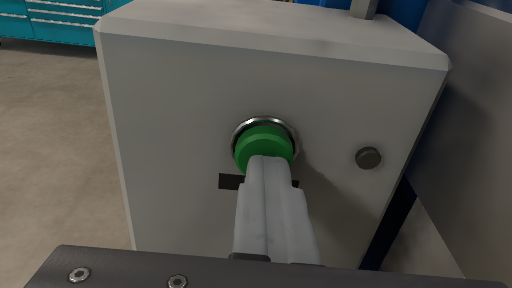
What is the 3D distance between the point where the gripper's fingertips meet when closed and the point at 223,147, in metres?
0.03

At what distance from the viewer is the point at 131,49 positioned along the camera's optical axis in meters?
0.15

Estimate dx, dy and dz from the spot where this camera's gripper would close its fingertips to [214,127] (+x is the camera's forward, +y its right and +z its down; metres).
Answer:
(0.009, -0.029, -0.024)

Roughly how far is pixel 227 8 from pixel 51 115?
9.781 ft

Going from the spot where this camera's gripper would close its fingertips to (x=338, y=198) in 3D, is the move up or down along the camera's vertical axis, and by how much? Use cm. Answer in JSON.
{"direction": "down", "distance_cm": 2.0}

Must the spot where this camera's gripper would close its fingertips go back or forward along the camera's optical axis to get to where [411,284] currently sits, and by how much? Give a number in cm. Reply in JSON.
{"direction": "back", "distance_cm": 9.0}

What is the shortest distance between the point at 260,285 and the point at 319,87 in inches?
4.42

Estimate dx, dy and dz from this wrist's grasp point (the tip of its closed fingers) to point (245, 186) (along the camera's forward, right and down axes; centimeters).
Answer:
(-3.5, -1.0, 0.3)

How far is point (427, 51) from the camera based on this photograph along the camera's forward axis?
155mm

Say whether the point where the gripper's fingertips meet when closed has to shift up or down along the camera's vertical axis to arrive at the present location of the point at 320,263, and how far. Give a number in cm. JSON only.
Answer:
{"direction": "down", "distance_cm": 2.1}

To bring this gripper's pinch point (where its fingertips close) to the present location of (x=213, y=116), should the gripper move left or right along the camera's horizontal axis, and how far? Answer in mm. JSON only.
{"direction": "left", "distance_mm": 29}

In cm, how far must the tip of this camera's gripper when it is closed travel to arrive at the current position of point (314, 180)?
4.3

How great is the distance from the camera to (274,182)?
136 mm

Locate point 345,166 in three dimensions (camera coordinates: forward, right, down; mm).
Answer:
(186, 53, 13)

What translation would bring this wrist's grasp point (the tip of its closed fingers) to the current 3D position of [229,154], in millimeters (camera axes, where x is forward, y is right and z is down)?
(19, -21, -9)

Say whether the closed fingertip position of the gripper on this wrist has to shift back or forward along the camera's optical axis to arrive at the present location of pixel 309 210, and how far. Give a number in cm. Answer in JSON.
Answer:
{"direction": "forward", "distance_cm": 4.3}

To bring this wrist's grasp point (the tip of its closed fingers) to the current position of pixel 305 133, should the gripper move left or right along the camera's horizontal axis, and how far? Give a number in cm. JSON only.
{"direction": "right", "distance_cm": 2.2}

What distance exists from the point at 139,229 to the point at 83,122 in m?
2.74

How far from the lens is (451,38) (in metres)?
0.19

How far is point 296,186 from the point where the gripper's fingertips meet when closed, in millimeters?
39
